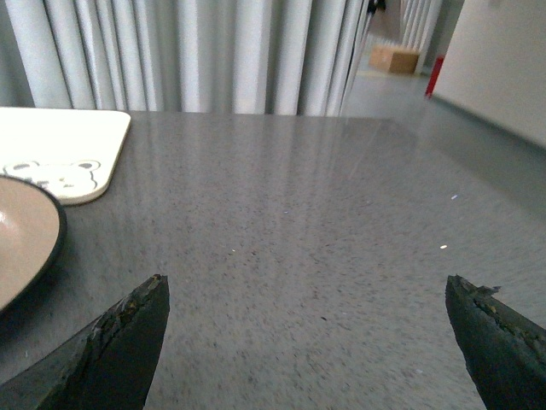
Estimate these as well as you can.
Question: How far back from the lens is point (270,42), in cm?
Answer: Roughly 63.8 centimetres.

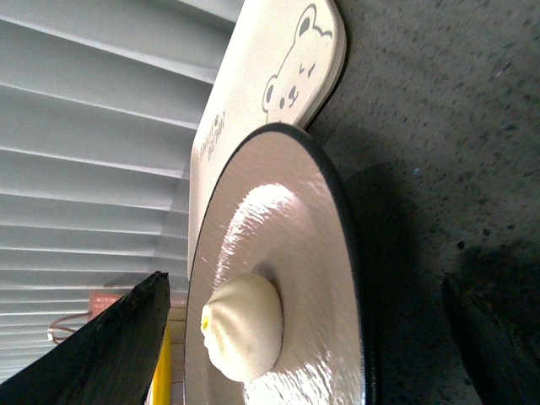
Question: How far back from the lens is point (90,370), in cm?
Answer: Roughly 6.3 centimetres.

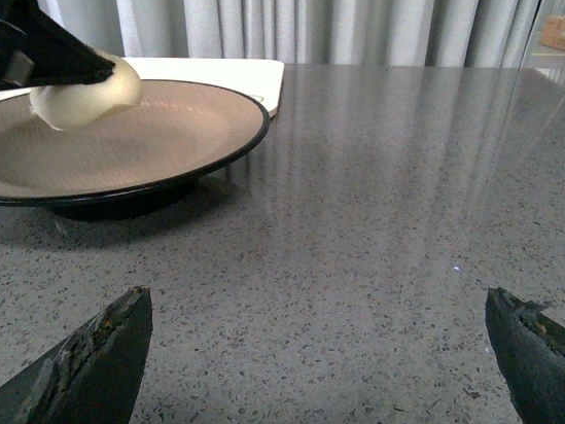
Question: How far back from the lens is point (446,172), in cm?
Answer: Roughly 33.8 centimetres.

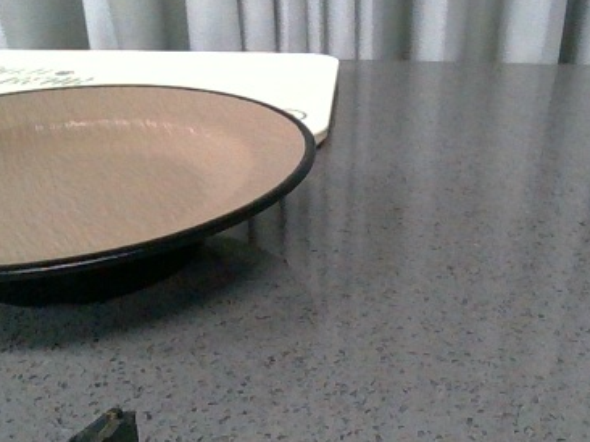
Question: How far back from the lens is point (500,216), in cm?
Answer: Roughly 34.9 centimetres.

